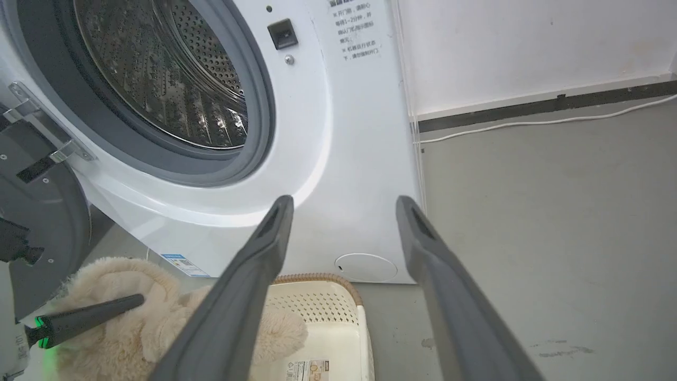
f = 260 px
depth of the spot at pixel (600, 321)
In m, please. Answer in a sentence.
The spot at pixel (600, 321) has a depth from the camera of 0.380 m.

What's the depth to the spot at pixel (401, 129) in m? Answer in a sentence.
The distance from the camera to the spot at pixel (401, 129) is 0.257 m.

Say the depth of the spot at pixel (590, 143). In m, please. Answer in a sentence.
Measured from the camera, the spot at pixel (590, 143) is 0.612 m away.

how much deeper in the frame is the spot at pixel (466, 251) than the spot at pixel (276, 265)
In m, please. Answer in a sentence.
Depth-wise, the spot at pixel (466, 251) exceeds the spot at pixel (276, 265) by 0.450 m.

The spot at pixel (592, 323) is how far from the spot at pixel (157, 114) in m? Answer in a sentence.
The estimated distance from the spot at pixel (592, 323) to the spot at pixel (157, 114) is 0.816 m.

